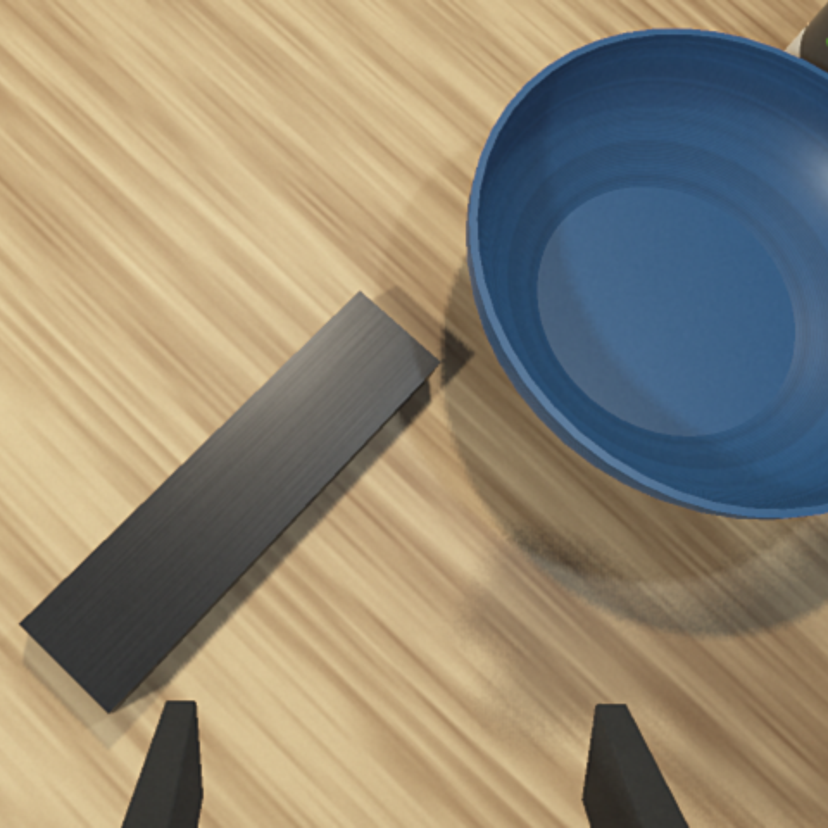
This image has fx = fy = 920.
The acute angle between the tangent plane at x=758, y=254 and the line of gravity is 88 deg.
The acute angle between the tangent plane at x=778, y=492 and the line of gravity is 38 deg.
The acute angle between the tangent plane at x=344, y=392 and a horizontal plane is 0 deg.
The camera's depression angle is 68 deg.
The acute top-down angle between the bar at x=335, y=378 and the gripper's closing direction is 48 deg.
